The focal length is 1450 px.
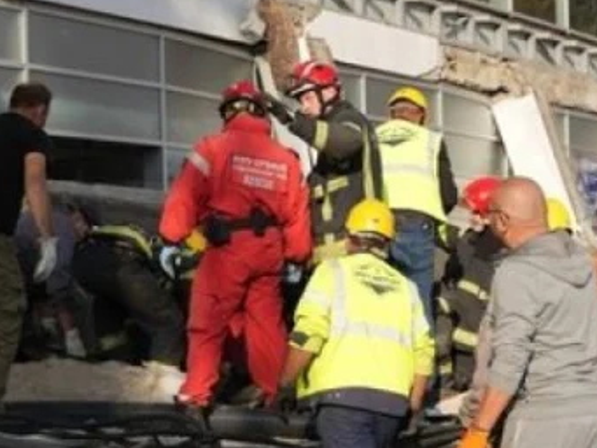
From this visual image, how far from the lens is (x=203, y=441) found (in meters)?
6.28

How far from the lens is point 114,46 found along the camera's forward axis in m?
13.5

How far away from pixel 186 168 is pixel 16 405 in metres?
1.52

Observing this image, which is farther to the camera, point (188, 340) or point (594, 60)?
point (594, 60)

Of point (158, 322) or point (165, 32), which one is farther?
point (165, 32)

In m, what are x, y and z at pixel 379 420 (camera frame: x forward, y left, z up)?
(6.21, -0.34, -0.84)

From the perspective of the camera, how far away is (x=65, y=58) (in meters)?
12.9

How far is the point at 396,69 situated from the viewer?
17.4 m

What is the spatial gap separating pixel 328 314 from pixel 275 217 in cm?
127

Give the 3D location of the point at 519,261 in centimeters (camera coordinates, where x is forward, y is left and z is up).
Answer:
(585, -88, -15)

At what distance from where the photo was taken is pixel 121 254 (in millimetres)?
8524

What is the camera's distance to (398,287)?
6264 millimetres

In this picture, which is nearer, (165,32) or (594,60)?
(165,32)

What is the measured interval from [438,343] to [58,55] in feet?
18.2

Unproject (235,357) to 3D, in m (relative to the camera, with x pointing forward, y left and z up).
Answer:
(7.81, 0.34, -0.72)

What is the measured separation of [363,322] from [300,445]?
2.44 feet

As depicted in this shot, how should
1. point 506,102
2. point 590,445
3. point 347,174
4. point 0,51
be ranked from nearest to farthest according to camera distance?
1. point 590,445
2. point 347,174
3. point 0,51
4. point 506,102

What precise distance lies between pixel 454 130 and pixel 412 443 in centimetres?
1216

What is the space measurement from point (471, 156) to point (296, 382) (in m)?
13.4

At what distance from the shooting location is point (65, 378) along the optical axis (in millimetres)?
7462

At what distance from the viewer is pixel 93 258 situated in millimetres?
8509

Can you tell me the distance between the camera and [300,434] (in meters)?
6.51

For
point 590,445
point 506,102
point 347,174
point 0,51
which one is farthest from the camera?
point 506,102
